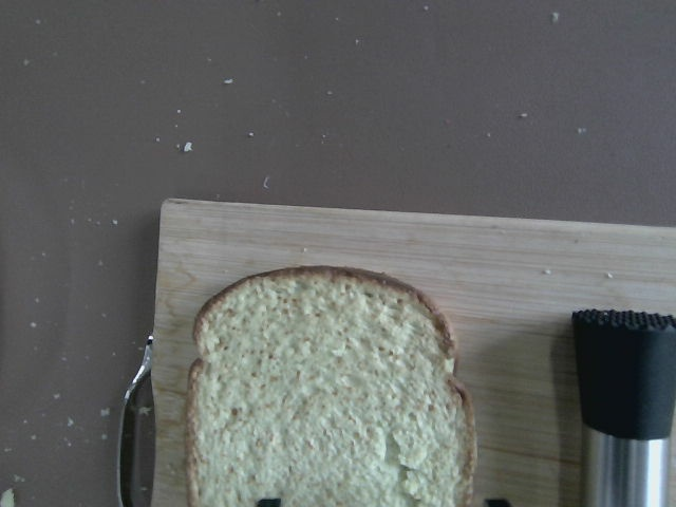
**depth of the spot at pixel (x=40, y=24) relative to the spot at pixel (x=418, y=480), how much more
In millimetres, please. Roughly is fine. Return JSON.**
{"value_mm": 86}

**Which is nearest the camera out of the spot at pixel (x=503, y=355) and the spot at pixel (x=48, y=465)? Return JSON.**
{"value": "spot at pixel (x=503, y=355)"}

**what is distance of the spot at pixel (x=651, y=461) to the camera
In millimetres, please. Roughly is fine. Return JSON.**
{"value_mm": 147}

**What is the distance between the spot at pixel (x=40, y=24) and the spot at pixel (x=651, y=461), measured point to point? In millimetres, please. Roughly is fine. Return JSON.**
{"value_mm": 331}

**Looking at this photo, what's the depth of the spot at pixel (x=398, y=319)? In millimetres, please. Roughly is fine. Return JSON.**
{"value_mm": 173}

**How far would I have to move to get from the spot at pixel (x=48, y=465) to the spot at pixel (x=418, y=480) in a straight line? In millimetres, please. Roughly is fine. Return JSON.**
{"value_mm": 202}

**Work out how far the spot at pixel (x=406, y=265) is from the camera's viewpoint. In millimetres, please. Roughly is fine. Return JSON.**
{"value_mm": 191}

